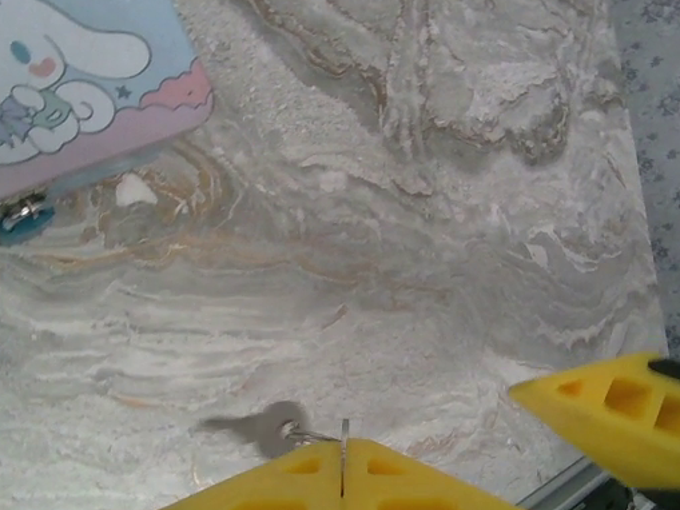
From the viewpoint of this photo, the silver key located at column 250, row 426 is 12 in away.
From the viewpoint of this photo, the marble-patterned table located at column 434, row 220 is 17 in away.
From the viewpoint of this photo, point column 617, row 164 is 24 in away.
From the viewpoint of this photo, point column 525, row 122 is 20 in away.
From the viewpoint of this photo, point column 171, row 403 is 11 in away.
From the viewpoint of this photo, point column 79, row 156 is 8 in away.
